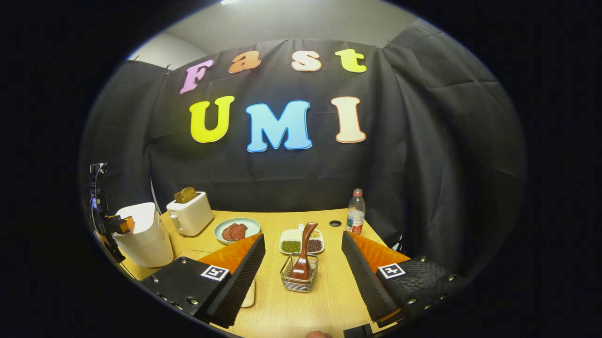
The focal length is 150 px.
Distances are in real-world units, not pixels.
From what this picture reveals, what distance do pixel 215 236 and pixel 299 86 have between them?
984 millimetres

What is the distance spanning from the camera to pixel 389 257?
8.1cm

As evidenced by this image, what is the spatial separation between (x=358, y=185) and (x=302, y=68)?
2.984ft

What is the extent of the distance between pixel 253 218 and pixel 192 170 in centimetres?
58.2

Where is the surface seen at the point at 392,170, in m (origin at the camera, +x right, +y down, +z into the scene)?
(0.499, -0.005, 0.713)

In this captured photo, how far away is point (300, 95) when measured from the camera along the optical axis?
77.9 cm

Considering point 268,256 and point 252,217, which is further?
point 252,217

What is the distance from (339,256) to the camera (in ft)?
1.324

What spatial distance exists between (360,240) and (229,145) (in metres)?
0.893

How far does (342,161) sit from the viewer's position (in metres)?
0.816

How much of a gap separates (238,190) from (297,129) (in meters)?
0.543

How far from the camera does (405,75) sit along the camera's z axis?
53.3cm

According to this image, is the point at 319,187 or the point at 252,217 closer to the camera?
the point at 252,217

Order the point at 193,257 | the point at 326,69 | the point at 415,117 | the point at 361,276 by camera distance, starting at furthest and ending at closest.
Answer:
the point at 326,69 > the point at 415,117 > the point at 193,257 > the point at 361,276

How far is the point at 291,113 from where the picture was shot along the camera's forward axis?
795mm

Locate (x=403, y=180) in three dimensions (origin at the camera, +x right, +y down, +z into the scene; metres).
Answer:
(0.549, 0.054, 0.667)

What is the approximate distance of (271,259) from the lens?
0.409 meters

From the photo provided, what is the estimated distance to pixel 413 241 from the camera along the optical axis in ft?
1.753

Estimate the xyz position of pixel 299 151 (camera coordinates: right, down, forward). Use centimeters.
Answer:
(-0.8, -12.6, 82.3)

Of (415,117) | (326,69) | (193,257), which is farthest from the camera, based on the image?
(326,69)

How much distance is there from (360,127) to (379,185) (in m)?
0.386

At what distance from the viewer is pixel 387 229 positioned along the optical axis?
74.1 cm
